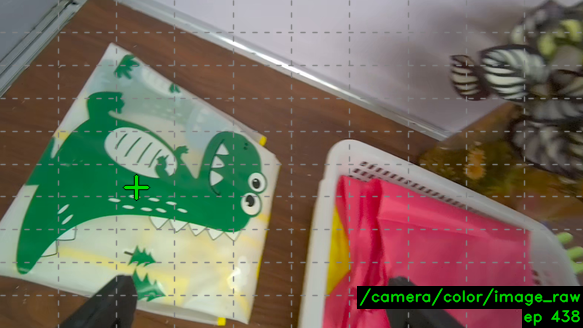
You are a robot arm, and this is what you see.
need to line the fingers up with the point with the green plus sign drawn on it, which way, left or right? left
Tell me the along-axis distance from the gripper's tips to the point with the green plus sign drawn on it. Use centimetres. 13.5 centimeters
